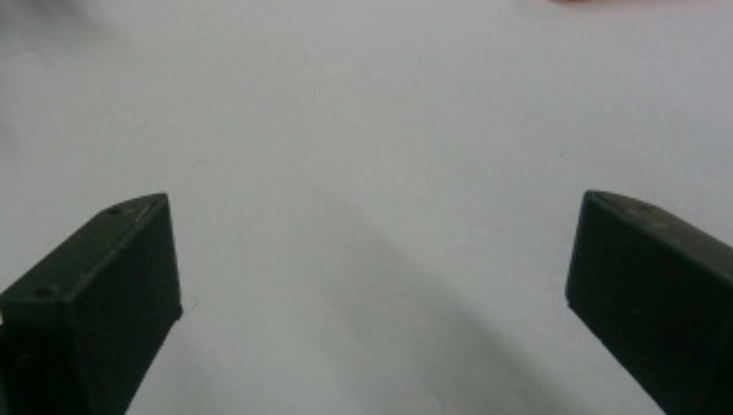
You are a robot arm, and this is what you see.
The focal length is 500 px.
- distance from camera to the surface at (231, 356): 145 mm
- the surface at (118, 61) depth (from camera): 235 mm
- the surface at (74, 134) z distance from camera: 213 mm
- the surface at (291, 400) ↔ the surface at (183, 208) distance: 83 mm
- nearer of the surface at (678, 199) and the surface at (183, 208): the surface at (678, 199)
- the surface at (312, 187) to the surface at (678, 199) straight line: 112 mm
- distance from camera to the surface at (291, 400): 135 mm
